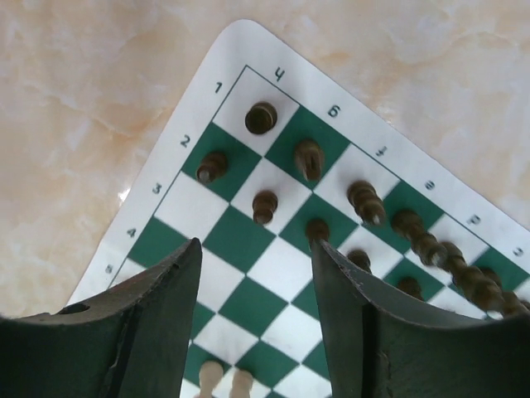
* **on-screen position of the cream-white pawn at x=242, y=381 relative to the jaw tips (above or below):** Below.
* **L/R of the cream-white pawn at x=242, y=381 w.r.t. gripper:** Left.
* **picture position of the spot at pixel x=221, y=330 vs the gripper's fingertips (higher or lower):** Lower.
